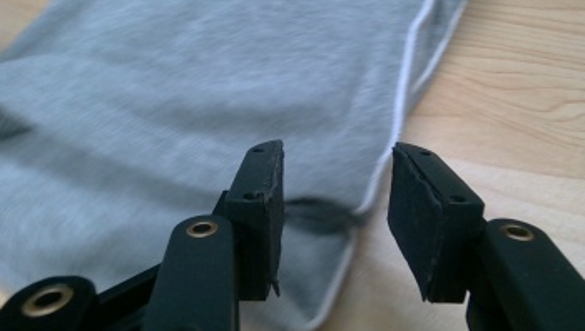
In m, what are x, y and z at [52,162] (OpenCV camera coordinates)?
(-0.111, -0.001, 0.172)

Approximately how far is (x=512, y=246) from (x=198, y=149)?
131 millimetres

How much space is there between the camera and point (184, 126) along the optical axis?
0.172 meters

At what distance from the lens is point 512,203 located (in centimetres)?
13.5

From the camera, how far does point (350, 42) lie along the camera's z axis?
18.1 cm

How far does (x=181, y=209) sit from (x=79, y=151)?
0.208 feet

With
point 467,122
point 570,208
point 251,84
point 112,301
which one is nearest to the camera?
point 112,301

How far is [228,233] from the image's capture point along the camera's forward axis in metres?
0.070

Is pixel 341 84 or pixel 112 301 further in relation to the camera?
pixel 341 84

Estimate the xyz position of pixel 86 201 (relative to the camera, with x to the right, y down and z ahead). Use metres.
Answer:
(-0.088, 0.015, 0.158)

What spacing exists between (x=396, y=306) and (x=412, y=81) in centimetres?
9.9

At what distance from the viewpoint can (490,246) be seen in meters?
0.066

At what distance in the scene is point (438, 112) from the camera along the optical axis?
16.0 centimetres

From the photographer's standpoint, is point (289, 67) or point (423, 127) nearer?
point (423, 127)

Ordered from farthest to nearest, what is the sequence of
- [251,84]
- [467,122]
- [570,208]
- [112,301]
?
[251,84] > [467,122] > [570,208] > [112,301]

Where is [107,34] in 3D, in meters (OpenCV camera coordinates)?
(-0.104, -0.074, 0.208)

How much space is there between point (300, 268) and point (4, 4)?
280 mm

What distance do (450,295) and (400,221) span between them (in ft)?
0.074

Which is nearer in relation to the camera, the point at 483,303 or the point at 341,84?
the point at 483,303

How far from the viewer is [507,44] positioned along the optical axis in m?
0.174

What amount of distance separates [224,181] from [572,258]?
13.0cm

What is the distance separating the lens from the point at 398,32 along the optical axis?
6.99 inches

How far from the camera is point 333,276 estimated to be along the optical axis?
0.126 meters
